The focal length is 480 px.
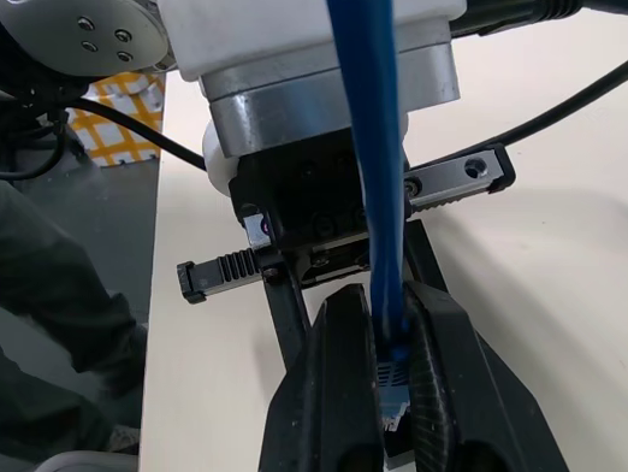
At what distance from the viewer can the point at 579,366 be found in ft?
0.542

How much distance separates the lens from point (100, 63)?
180 millimetres

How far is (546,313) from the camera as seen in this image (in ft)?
0.602

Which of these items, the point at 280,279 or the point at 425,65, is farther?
the point at 280,279

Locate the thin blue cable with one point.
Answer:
(365,148)

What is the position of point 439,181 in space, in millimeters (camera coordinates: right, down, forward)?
(34, -15, 126)

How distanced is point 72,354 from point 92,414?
0.370 ft

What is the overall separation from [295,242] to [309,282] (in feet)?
0.079

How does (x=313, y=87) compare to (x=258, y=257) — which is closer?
(x=313, y=87)

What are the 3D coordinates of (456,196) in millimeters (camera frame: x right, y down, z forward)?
(39, -11, 128)

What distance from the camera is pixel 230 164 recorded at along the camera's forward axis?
13.4 centimetres

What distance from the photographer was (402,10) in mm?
82

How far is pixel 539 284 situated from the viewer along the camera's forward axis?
0.634ft

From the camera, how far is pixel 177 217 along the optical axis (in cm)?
26.8

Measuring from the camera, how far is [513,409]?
61 millimetres

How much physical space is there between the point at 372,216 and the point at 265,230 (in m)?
0.062

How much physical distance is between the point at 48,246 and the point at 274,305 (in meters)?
0.729

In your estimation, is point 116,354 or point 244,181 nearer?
point 244,181
